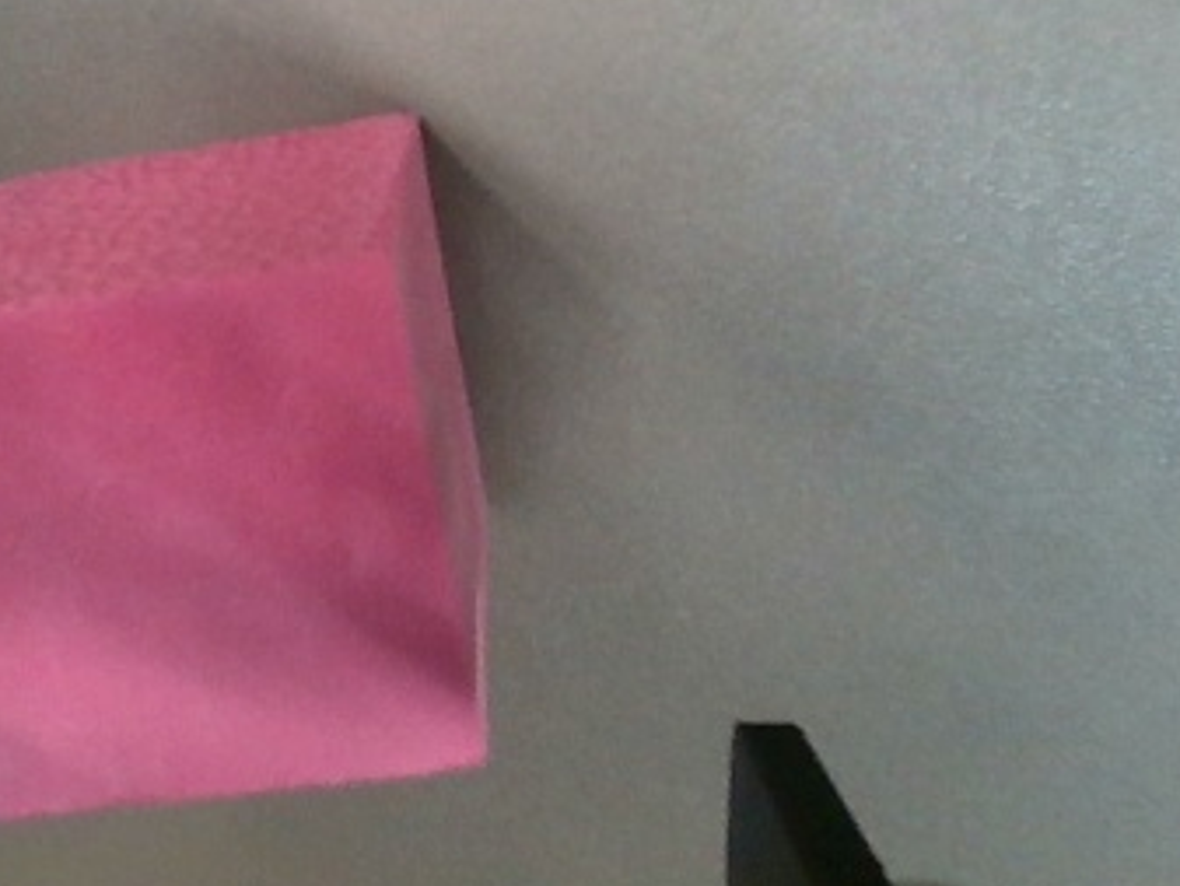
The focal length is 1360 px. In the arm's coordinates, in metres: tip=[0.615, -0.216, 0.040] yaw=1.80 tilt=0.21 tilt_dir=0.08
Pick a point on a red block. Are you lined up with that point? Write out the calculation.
Red block: pixel (162, 474)
Where the gripper would land: (359, 593)
Error right in the picture ≈ -0.014 m
Error up in the picture ≈ 0.049 m
Picture right, in the arm's axes = (cos(yaw), sin(yaw)) = (cos(1.80), sin(1.80)) = (-0.227, 0.974)
Picture up, in the arm's axes = (-sin(yaw), cos(yaw)) = (-0.974, -0.227)
Move = error right × picture right + error up × picture up = -0.014 × (-0.227, 0.974) + 0.049 × (-0.974, -0.227) = (-0.045, -0.025) m
Goal = tip + move = (0.615, -0.216) + (-0.045, -0.025) = (0.570, -0.241) m
Length of the move = √((-0.045)² + (-0.025)²) = 0.051 m
Lined up (within 0.02 m)? 0.051 ≥ 0.02, so no
